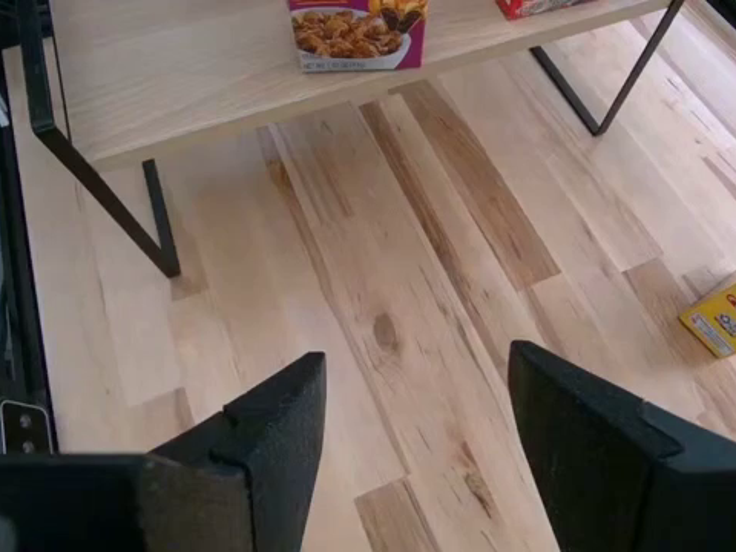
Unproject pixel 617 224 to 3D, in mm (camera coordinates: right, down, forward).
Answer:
(216, -44, 427)

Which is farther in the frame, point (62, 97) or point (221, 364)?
point (221, 364)

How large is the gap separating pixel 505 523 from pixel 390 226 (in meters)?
0.24

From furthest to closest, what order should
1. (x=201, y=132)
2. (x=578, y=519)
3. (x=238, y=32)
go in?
(x=238, y=32), (x=201, y=132), (x=578, y=519)

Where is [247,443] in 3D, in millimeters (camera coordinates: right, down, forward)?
(-15, 21, 63)

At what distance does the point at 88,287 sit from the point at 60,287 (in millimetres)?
23

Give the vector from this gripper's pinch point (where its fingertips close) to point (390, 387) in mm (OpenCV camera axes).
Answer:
(5, 64, 263)

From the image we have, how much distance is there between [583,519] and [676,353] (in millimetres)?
367

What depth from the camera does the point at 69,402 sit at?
371 mm

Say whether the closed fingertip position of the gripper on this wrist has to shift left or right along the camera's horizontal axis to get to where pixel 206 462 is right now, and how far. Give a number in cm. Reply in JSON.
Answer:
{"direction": "left", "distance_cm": 3.1}

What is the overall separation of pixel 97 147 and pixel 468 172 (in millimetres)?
300

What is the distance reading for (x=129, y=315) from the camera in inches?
15.76

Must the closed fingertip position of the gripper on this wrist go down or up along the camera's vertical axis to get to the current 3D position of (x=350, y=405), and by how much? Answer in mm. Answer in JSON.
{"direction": "down", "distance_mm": 77}

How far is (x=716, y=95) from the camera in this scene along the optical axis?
1.592 ft

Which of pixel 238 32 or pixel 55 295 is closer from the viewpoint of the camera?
pixel 238 32

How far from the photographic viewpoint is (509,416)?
0.36 metres

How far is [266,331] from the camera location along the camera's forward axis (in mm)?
393

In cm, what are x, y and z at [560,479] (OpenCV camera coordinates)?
(3.2, 3.4, 8.1)

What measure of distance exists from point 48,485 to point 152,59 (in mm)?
336

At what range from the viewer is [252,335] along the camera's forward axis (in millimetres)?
391

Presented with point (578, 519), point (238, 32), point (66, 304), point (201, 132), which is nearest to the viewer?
point (578, 519)

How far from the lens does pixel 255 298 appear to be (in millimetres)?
405

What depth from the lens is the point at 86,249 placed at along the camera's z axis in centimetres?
42.7

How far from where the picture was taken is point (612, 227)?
1.398ft

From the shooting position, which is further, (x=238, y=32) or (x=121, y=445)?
(x=121, y=445)

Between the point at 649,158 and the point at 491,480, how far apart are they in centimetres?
32.5

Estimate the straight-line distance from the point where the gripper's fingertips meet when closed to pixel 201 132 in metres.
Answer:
0.24
